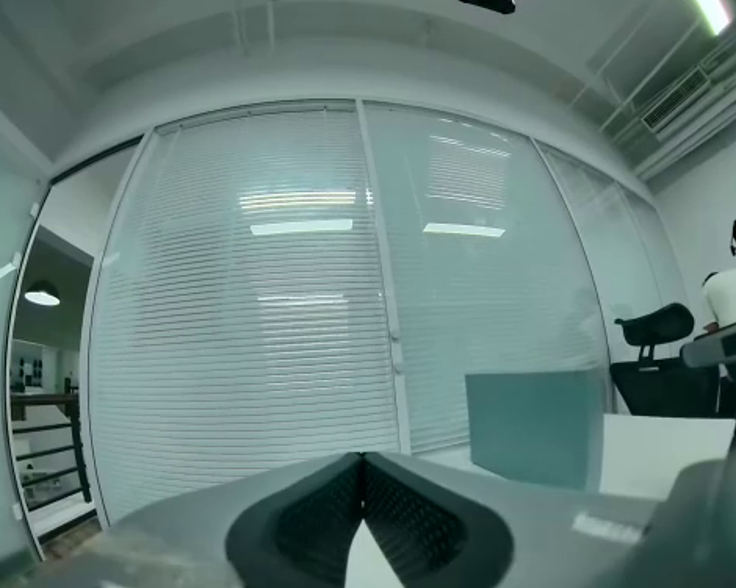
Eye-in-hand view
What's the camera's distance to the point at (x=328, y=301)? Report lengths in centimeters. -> Roughly 70.6 cm.
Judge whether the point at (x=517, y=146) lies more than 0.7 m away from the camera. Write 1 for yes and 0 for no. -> 1
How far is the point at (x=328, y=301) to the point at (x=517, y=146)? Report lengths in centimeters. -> Roughly 143.0 cm.
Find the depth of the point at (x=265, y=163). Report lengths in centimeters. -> Its depth is about 87.1 cm.
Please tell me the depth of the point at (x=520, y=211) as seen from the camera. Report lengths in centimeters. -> 97.8 cm or so.
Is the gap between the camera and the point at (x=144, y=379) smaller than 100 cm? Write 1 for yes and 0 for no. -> 1
